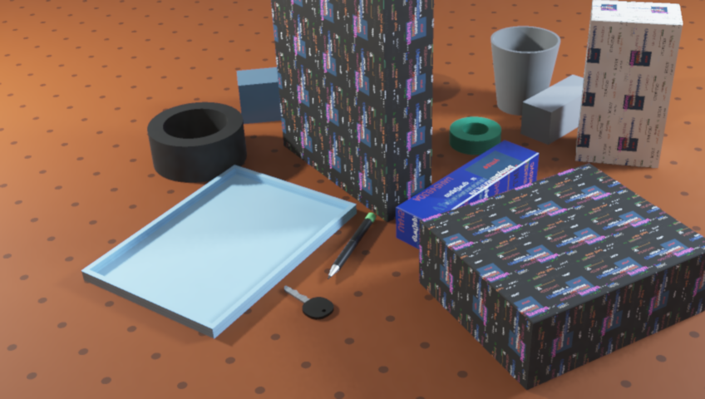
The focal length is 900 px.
From the camera, how far is point (17,28)? 57.9 inches
Compute the depth of the cup near (522,67) in camera coordinates. 43.6 inches
Give the depth of the box near (468,186) relative to the camera. 37.0 inches
i need the depth for the pen near (352,244) 35.9 inches
Which one is more distant from the lens: point (554,46) or point (574,18)? point (574,18)
what is distance of point (215,136) to the camera 40.7 inches
